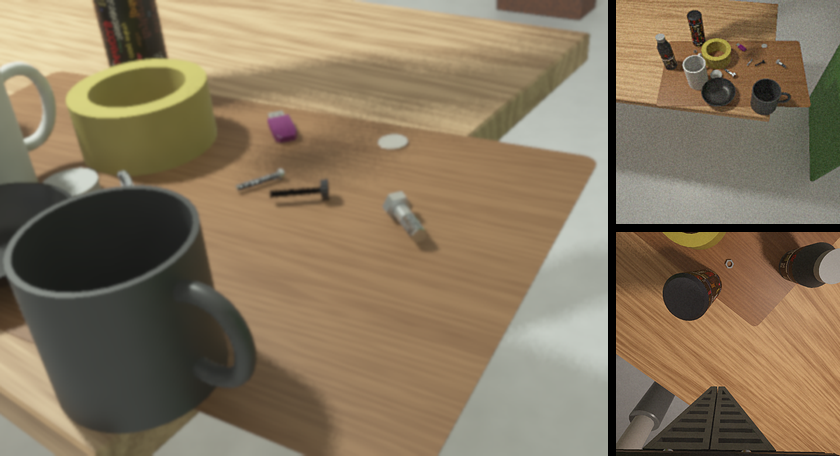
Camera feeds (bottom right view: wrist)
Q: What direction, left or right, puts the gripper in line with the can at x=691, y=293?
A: Left.
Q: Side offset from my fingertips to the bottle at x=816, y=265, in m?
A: 0.092 meters right.
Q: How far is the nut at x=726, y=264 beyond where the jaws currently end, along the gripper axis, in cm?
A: Approximately 21.0 centimeters.
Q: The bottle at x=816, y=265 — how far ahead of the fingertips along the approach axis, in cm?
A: Approximately 7.7 centimeters.
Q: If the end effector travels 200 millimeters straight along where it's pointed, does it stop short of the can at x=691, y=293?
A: Nope.
